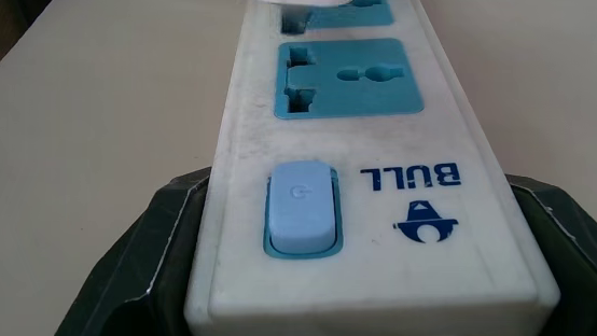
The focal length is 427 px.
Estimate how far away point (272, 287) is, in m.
0.062
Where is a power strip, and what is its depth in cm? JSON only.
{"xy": [348, 173], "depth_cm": 7.7}
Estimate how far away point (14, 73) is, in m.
0.162
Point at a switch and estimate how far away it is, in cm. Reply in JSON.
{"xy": [299, 207], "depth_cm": 6.9}
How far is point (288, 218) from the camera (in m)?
0.067
